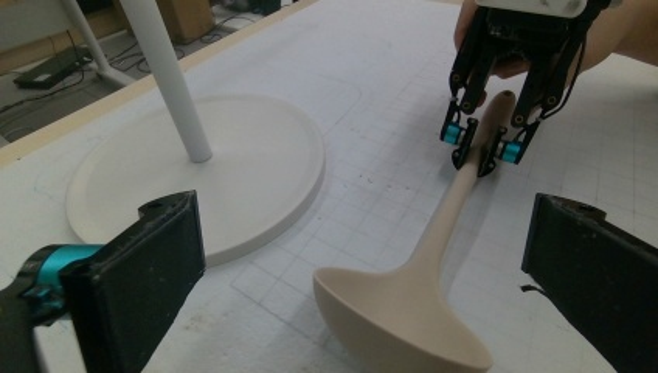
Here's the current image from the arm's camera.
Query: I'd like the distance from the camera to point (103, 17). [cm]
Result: 217.8
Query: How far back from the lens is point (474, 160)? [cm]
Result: 25.4
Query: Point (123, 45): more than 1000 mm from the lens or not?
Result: yes
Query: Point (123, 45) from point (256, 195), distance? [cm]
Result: 239.5
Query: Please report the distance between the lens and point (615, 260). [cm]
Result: 7.0
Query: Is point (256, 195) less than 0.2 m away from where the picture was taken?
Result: no
